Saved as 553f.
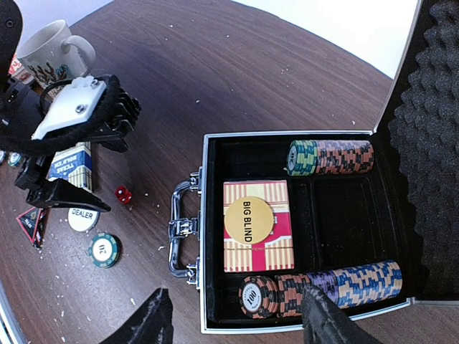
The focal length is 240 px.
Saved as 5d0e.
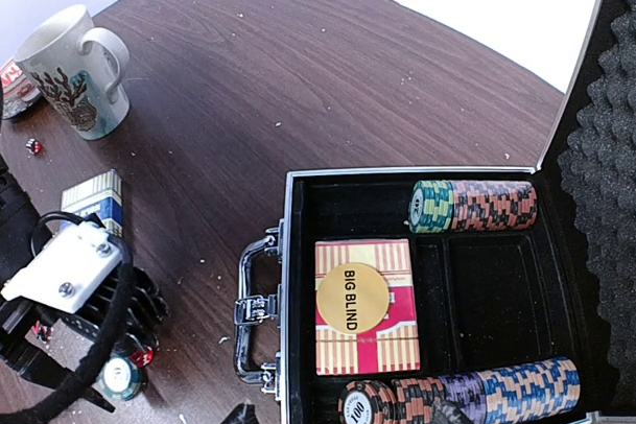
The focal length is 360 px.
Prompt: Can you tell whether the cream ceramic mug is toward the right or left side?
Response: Left

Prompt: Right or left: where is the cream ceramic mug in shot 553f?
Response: Left

